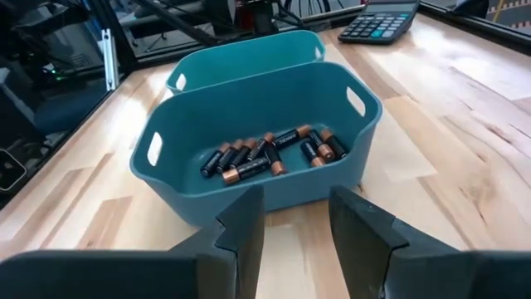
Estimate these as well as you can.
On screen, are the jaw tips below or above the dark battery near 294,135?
Below.
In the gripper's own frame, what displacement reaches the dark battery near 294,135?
18 mm to the right; 36 mm down; 204 mm forward.
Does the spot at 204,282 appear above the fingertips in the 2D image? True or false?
False.
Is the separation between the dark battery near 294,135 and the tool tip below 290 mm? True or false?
True.
